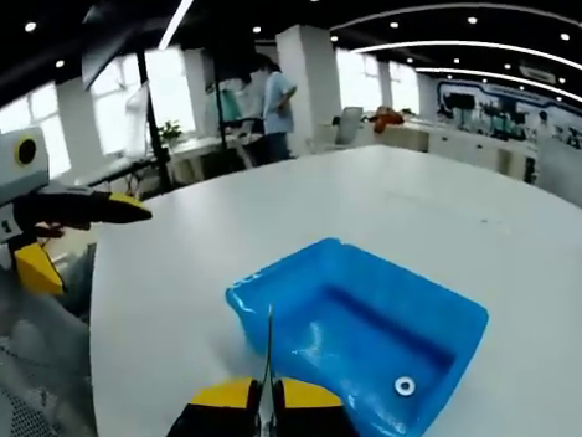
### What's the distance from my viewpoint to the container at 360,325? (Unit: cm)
20.9 cm or so.

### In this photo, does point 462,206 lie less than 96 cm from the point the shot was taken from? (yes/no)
Yes.

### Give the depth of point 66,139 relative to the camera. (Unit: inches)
107.1 in, roughly.

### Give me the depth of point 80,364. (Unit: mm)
165 mm or so.

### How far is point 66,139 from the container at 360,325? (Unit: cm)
440.8 cm

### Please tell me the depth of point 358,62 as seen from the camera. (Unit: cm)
Roughly 450.9 cm from the viewpoint.

